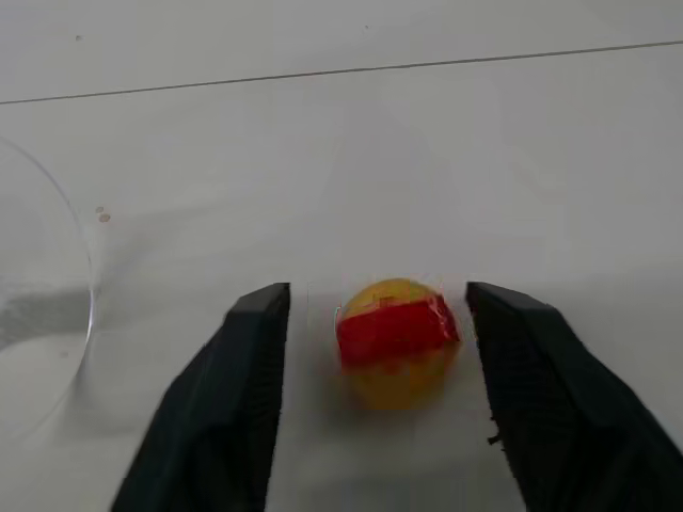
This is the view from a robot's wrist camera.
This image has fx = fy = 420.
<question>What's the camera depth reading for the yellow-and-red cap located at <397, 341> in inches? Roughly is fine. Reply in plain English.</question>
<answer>The yellow-and-red cap located at <397, 341> sits about 4 inches away.</answer>
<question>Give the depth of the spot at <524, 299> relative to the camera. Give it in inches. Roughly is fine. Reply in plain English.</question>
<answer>3 inches or so.</answer>
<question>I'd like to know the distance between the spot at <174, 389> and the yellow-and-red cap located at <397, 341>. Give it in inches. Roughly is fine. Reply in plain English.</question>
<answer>About 2 inches, straight-line.</answer>
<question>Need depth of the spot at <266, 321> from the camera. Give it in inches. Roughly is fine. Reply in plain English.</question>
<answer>Looks like 3 inches.</answer>
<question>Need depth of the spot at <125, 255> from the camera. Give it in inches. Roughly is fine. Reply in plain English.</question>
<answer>It's about 5 inches away.</answer>
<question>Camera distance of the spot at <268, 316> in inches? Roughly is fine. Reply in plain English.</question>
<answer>Maybe 3 inches.</answer>
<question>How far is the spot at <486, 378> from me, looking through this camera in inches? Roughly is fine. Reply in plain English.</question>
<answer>Approximately 4 inches.</answer>
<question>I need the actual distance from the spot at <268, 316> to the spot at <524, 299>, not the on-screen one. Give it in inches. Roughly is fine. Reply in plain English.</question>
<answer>Around 2 inches, point to point.</answer>
